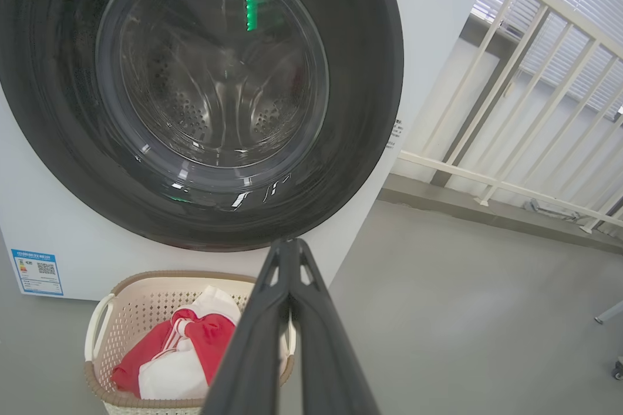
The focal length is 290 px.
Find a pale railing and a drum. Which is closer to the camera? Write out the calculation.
Pale railing: at (544, 114), depth ≈ 157.6 cm
Drum: at (216, 104), depth ≈ 42.7 cm
Comparison: 42.7 < 157.6
Answer: drum
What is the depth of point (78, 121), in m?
0.35
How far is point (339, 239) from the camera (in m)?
0.57
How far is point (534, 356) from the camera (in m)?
0.88
